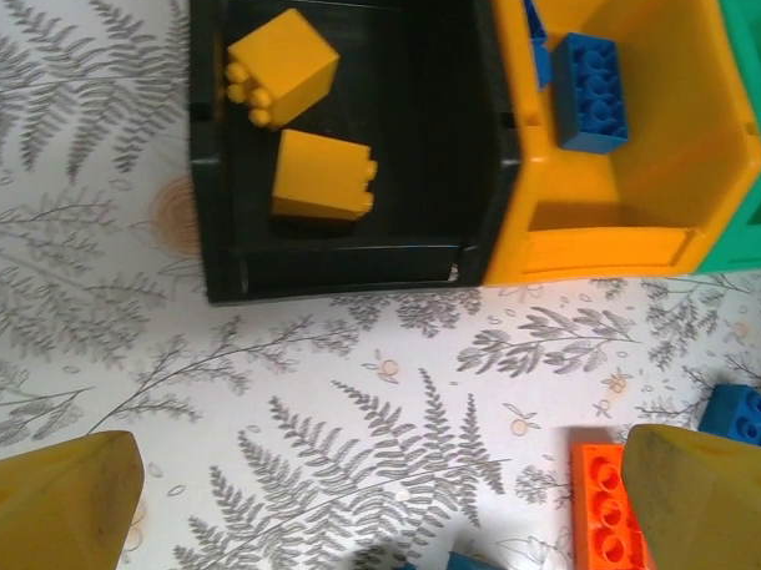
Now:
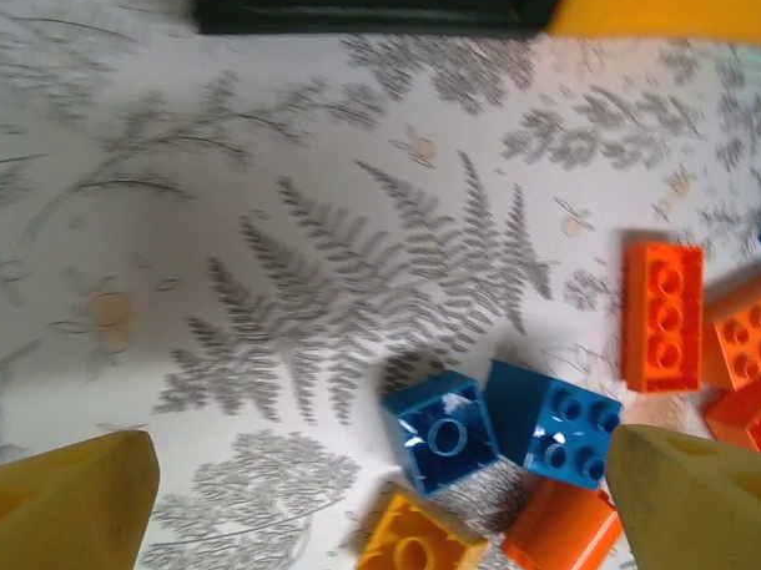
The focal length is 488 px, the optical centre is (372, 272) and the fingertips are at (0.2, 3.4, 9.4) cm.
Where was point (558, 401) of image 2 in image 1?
out of view
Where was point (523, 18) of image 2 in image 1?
[462, 277]
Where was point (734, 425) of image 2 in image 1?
out of view
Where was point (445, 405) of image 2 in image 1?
out of view
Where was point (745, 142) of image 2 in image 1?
[675, 344]
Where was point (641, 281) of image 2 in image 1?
[583, 477]
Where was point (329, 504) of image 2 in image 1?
out of view
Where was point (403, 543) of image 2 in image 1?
out of view
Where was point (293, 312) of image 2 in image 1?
[277, 511]
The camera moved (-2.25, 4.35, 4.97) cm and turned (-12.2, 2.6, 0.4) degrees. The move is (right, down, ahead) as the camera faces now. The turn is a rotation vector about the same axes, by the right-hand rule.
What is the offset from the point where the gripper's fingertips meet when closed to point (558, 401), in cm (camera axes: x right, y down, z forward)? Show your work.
Match in image 1: out of view, so can't triangulate
Depth by eye ~ 15.9 cm
Right of the camera = (x - centre x) * depth / focal length = (558 - 372) * 15.9 / 488 = 6.1 cm
Down from the camera = (y - centre y) * depth / focal length = (401 - 272) * 15.9 / 488 = 4.2 cm
From the fingertips = (right, down, depth) - fingertips = (6.1, 4.2, 15.9) - (0.2, 3.4, 9.4) = (5.9, 0.8, 6.5) cm
Would the fingertips close on that exact spot? no
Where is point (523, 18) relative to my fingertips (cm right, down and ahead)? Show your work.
Match in image 1: (462, 277)
Lens distortion: small
Without the rotation = (462, 277) rotated by (12.2, -2.6, -0.4) degrees = (440, 171)
Parallax in y = 171 - 18 = 153 px
Pixels from centre = 171 - 272 = -101 px
Depth = (focal length * move down - pixels from centre * move ahead) / parallax = (488 * 4.35 - (-101) * 4.97) / 153 = (2122.8 - (-501.97)) / 153 = 2624.77 / 153 = 17.2 cm
Right of the camera = (x - centre x) * depth / focal length = (523 - 372) * 17.2 / 488 = 5.3 cm
Down from the camera = (y - centre y) * depth / focal length = (18 - 272) * 17.2 / 488 = -9.0 cm
From the fingertips = (right, down, depth) - fingertips = (5.3, -9.0, 17.2) - (0.2, 3.4, 9.4) = (5.1, -12.4, 7.8) cm
Would the fingertips close on that exact spot? no
